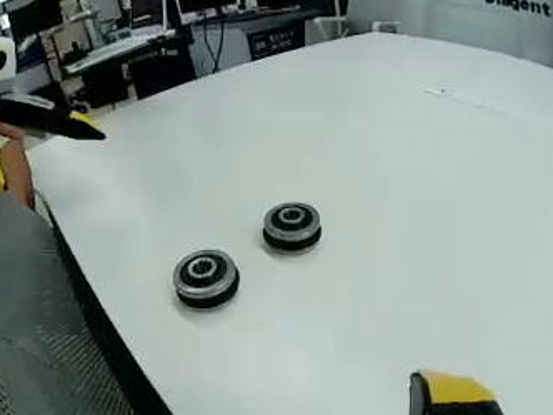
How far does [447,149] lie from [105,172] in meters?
0.41

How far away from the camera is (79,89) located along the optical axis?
11.860ft

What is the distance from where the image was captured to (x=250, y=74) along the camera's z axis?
722 millimetres

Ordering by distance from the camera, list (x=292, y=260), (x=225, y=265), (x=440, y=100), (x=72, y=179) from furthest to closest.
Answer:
(x=440, y=100)
(x=72, y=179)
(x=292, y=260)
(x=225, y=265)

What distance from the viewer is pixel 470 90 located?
0.55m

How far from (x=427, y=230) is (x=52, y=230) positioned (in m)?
0.37

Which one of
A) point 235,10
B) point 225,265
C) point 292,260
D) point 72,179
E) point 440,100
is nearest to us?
point 225,265

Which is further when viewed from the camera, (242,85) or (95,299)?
(242,85)

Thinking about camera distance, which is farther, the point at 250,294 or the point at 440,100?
the point at 440,100

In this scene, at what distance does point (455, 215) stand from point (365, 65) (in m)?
0.53

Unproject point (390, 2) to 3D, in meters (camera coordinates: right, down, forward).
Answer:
(0.862, -1.365, 2.045)

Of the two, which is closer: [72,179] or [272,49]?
[72,179]

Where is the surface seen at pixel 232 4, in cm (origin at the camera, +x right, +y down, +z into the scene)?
(-29.3, -176.3, 269.4)

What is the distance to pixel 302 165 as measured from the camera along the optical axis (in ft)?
1.18

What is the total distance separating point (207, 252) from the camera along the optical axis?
0.23 metres

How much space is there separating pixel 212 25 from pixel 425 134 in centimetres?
214.8

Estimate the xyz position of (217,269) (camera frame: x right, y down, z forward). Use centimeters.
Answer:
(-3.7, 3.9, 22.0)

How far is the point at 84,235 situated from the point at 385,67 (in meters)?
0.66

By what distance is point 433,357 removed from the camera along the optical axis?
0.566 ft

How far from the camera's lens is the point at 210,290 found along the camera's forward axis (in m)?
0.21

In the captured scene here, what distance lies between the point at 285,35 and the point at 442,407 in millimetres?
2524

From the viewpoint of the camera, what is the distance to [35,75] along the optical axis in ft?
10.09

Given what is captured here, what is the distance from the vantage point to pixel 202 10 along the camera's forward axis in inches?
100.10
